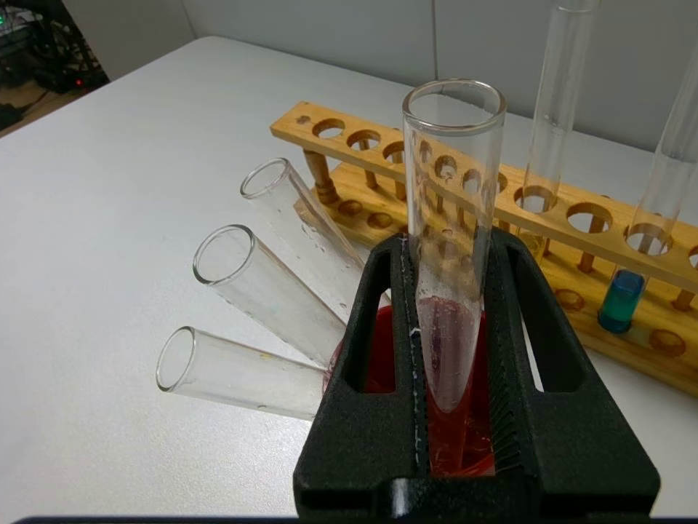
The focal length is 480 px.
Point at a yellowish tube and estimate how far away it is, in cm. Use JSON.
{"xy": [555, 110], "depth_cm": 20.0}
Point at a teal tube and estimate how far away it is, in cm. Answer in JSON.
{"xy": [673, 145], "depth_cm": 17.8}
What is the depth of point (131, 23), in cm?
77.0
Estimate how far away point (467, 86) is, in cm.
10.9
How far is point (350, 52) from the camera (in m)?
0.544
